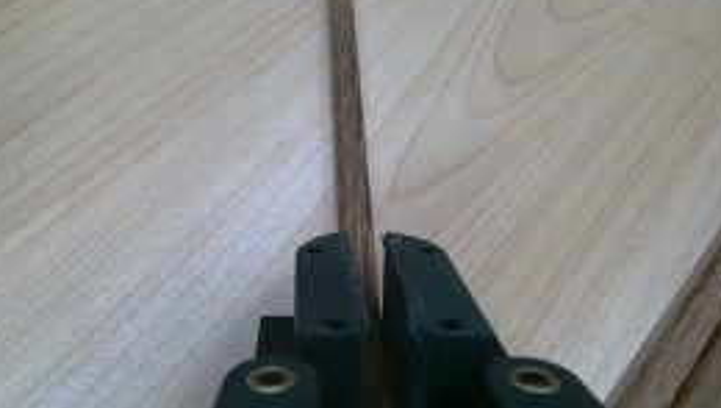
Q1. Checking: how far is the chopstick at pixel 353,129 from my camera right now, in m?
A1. Estimated at 0.139m.

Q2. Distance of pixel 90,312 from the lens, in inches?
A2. It's 4.2in away.

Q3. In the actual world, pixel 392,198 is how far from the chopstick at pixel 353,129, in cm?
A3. Roughly 2.0cm.

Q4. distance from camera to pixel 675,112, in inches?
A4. Close to 6.0in.

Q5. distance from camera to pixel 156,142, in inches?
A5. It's 5.2in away.

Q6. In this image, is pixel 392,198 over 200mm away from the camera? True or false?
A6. false

